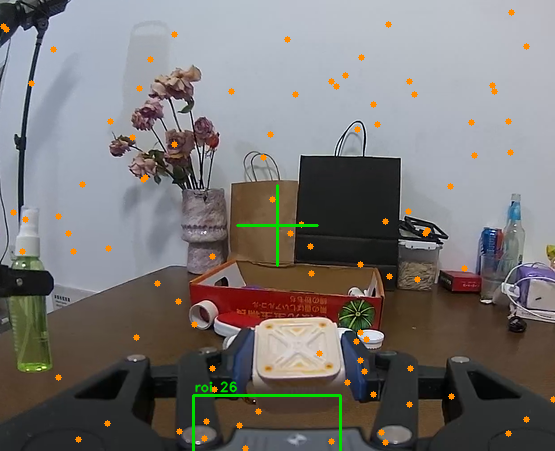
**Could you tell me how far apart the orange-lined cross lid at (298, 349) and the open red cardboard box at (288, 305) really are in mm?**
Measured point to point, the orange-lined cross lid at (298, 349) and the open red cardboard box at (288, 305) are 419 mm apart.

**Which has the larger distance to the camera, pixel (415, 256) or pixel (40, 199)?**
Comparing pixel (415, 256) with pixel (40, 199), the object at greater depth is pixel (40, 199).

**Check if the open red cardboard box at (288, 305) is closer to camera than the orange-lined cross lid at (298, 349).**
no

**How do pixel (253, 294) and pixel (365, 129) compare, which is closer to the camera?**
Comparing pixel (253, 294) and pixel (365, 129), the smaller distance from the camera belongs to pixel (253, 294).

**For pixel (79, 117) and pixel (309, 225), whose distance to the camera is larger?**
In terms of distance to the camera, between pixel (79, 117) and pixel (309, 225) the larger belongs to pixel (79, 117).

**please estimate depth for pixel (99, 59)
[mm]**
Relative to the camera, pixel (99, 59) sits at a depth of 1134 mm.

